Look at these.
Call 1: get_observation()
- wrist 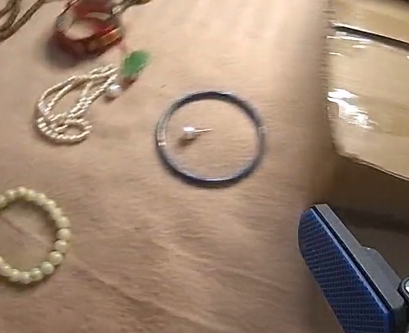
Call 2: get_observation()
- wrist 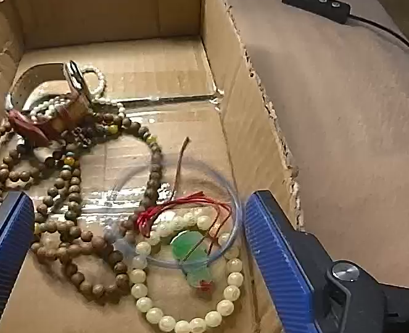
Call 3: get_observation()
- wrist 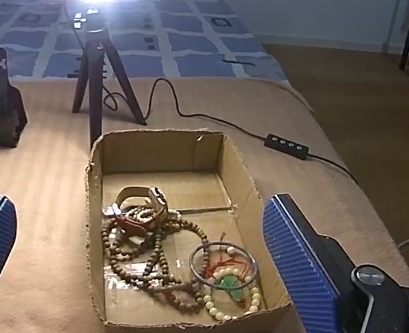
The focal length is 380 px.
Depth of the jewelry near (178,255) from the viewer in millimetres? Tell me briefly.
Roughly 398 millimetres.
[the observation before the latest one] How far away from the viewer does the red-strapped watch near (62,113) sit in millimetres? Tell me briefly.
Depth: 211 millimetres.
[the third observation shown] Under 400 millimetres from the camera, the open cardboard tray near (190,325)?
yes
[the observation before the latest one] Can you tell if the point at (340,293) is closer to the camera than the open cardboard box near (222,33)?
yes
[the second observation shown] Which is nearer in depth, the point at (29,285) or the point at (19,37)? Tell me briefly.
Should be the point at (29,285).
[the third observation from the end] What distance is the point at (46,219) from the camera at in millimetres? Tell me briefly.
214 millimetres, roughly.
